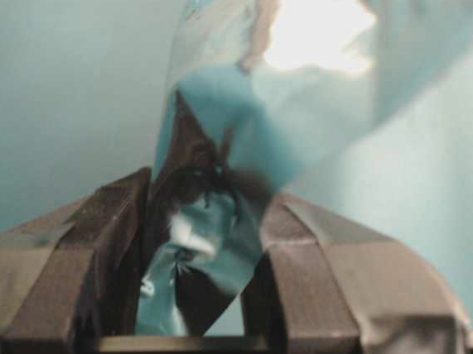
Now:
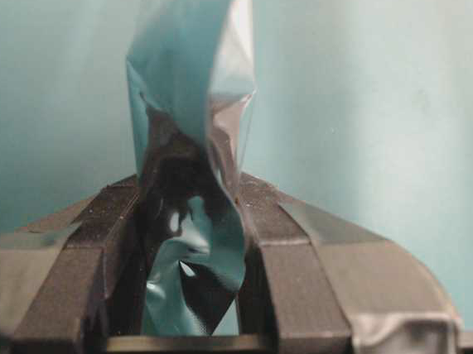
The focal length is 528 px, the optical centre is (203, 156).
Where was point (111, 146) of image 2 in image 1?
[107, 149]
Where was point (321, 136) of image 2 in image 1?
[317, 150]
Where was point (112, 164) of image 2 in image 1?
[107, 167]
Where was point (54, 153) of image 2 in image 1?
[49, 153]
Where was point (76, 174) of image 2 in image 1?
[71, 175]
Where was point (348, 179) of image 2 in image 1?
[341, 193]
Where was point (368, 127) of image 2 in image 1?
[362, 144]
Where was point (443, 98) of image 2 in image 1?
[437, 120]
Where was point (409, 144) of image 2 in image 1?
[402, 162]
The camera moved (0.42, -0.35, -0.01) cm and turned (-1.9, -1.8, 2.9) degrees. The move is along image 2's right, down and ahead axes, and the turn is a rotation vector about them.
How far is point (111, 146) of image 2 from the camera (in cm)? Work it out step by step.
In image 1: (107, 149)
Lens distortion: small
With the camera's turn undone = (107, 149) rotated by (1.9, 1.8, -2.9) degrees = (123, 136)
Disparity in x = 123 - 111 = 12 px
Pixels from centre = 123 - 203 = -80 px
Depth = (focal length × move right - pixels from centre × move ahead) / disparity = (528 × 0.42 - (-80) × (-0.01)) / 12 = (221.76 - 0.8) / 12 = 220.96 / 12 = 18.4 cm
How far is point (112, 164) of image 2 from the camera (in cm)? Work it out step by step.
In image 1: (107, 167)
Lens distortion: small
With the camera's turn undone = (107, 167) rotated by (1.9, 1.8, -2.9) degrees = (124, 154)
Disparity in x = 124 - 112 = 12 px
Pixels from centre = 124 - 203 = -79 px
Depth = (focal length × move right - pixels from centre × move ahead) / disparity = (528 × 0.42 - (-79) × (-0.01)) / 12 = (221.76 - 0.79) / 12 = 220.97 / 12 = 18.4 cm
